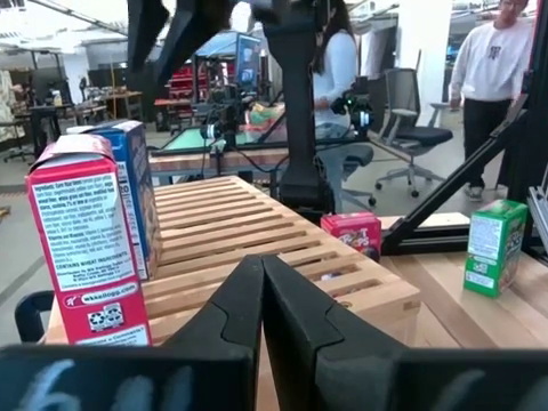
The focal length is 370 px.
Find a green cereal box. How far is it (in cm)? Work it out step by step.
Pixel: (498, 218)
Opposite edges: (484, 294), (502, 200)
Span in the image = sqrt((502 - 484)^2 + (294 - 200)^2) = 96 px
Physical span ≈ 13.5 cm
Distance = focal length * physical span / span in the image = 370 * 13.5 / 96 = 52.0 cm
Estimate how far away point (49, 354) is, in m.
0.034
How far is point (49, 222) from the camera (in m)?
0.168
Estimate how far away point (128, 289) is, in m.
0.190
